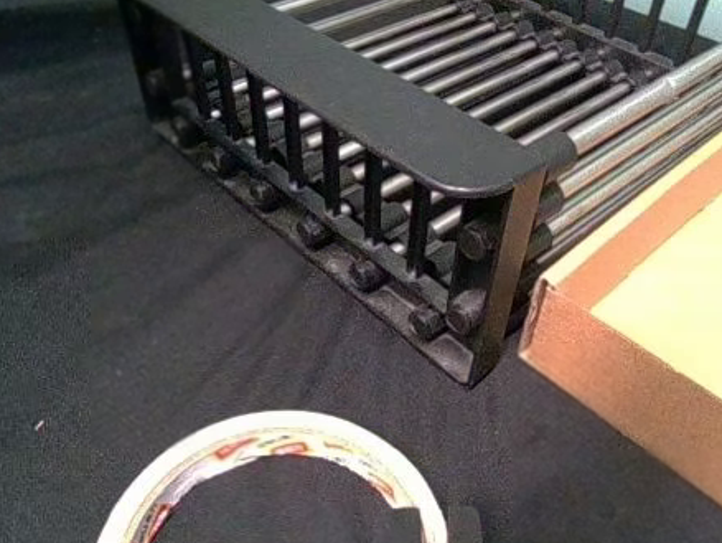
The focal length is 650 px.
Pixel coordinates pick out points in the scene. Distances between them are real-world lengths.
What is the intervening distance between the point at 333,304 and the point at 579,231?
9.4cm

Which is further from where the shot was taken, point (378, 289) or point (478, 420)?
point (378, 289)

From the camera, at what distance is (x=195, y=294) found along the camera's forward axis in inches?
9.92

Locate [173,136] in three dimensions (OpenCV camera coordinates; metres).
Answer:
(-0.089, -0.064, 0.325)

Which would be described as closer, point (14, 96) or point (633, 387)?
point (633, 387)

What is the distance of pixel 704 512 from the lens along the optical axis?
0.595 feet

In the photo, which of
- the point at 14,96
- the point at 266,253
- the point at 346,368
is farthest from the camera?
the point at 14,96

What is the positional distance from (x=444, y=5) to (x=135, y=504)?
1.148ft

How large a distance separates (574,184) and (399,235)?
0.261 ft

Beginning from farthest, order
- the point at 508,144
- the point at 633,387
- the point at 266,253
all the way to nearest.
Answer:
the point at 266,253 > the point at 633,387 > the point at 508,144

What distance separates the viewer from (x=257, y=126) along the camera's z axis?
27.3 centimetres

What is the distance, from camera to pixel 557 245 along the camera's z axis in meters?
0.22

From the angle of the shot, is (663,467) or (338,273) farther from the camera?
(338,273)

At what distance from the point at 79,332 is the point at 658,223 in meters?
0.22

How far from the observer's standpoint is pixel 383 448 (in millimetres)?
188

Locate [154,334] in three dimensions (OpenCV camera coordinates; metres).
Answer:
(-0.074, 0.023, 0.238)

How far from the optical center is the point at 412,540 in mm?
156

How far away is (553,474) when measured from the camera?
0.19 metres

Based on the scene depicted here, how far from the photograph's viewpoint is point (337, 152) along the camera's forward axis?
0.24 m

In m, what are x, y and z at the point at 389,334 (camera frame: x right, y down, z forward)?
(0.011, 0.023, 0.237)

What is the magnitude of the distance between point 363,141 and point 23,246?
17.1cm

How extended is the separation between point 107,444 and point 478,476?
0.379ft

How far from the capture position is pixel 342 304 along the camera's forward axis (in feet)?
0.81
